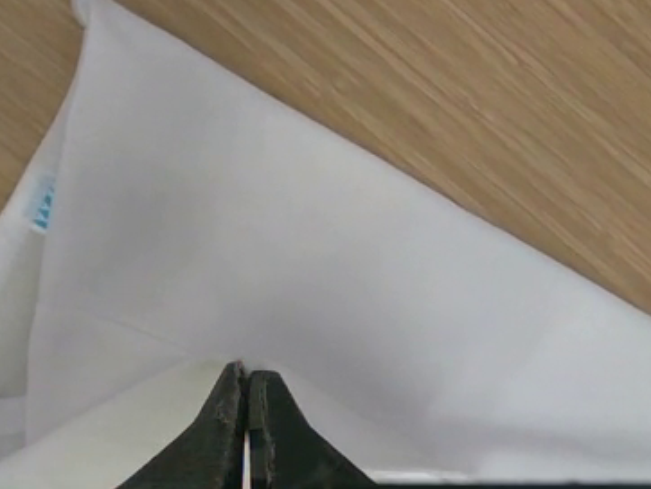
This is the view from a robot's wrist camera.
How much distance separates the camera from pixel (243,362) (cm)?
Roughly 28.9 cm.

Depth to pixel (65,124), please. Measure in cm.
Roughly 28.1 cm.

Checking: how far is pixel (304,142) from my camera right now (cm)?
Roughly 30.0 cm.

I'd like the distance from the camera to pixel (484,337). Measure in cm.
Roughly 31.2 cm.

Let me know the depth of pixel (157,9). Measure in cm.
Roughly 29.2 cm.

